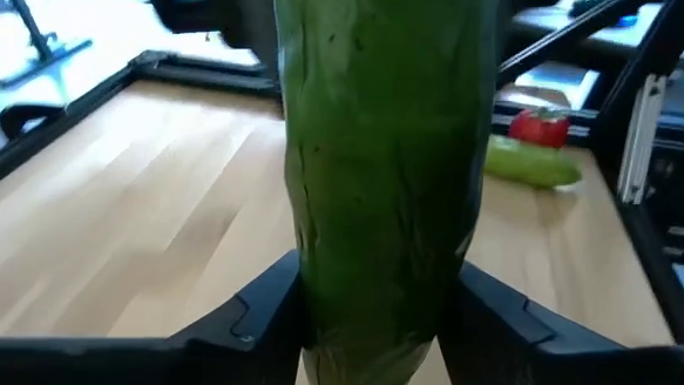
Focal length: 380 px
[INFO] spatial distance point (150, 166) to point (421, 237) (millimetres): 473
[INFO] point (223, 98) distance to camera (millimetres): 601
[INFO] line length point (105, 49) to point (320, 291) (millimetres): 3545
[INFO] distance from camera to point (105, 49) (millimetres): 2905
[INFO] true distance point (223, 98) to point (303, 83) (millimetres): 581
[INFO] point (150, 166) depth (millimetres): 469
